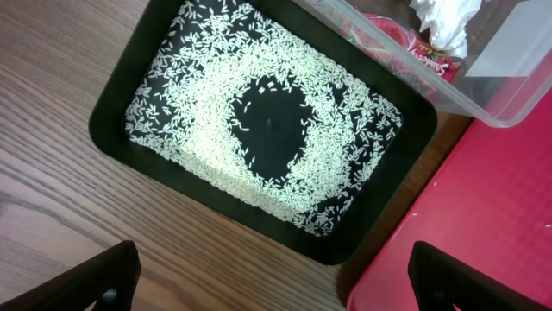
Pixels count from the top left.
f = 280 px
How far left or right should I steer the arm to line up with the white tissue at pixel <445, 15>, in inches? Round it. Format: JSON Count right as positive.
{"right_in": 6}
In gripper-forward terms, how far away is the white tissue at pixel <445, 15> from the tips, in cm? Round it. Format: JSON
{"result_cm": 21}
